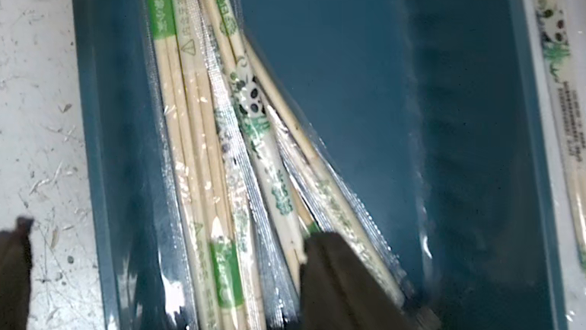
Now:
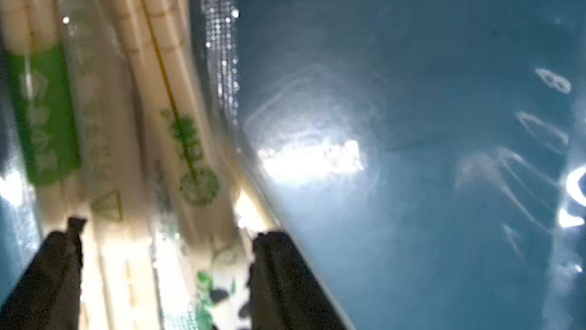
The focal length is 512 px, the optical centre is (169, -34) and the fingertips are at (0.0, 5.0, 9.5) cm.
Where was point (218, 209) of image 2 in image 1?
[235, 38]
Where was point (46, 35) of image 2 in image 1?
out of view
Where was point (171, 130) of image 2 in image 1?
[214, 0]
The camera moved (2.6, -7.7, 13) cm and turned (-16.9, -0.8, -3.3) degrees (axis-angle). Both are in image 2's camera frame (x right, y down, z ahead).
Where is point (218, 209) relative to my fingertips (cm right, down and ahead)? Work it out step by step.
Same point in image 1: (235, 38)
Lens distortion: small
Corrected for the turn = (235, 38) rotated by (16.9, 0.8, 3.3) degrees = (243, -110)
Disparity in y = -110 − 209 = -319 px
Pixels from centre = -110 − (-34) = -76 px
Depth = (focal length × move down − pixels from centre × move ahead) / disparity = (512 × (-7.7) − (-76) × 13) / (-319) = (-3942.4 − (-988)) / (-319) = -2954.4 / (-319) = 9.3 cm
Right of the camera ≈ 0.9 cm
Down from the camera ≈ 4.1 cm
Offset = (right, down, depth) − fingertips = (0.9, 4.1, 9.3) − (0.0, 5.0, 9.5) = (0.9, -0.9, -0.2) cm
Would the fingertips close on that exact spot? yes
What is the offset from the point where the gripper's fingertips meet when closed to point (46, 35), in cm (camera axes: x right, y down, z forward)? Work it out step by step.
Same point in image 1: out of view, so can't triangulate
Estimated depth ≈ 8.8 cm
Right of the camera = (x − centre x) × depth / focal length = (46 − 169) × 8.8 / 512 = -2.1 cm
Down from the camera = (y − centre y) × depth / focal length = (35 − (-34)) × 8.8 / 512 = 1.2 cm
Offset = (right, down, depth) − fingertips = (-2.1, 1.2, 8.8) − (0.0, 5.0, 9.5) = (-2.1, -3.8, -0.7) cm
Would the fingertips close on that exact spot? no
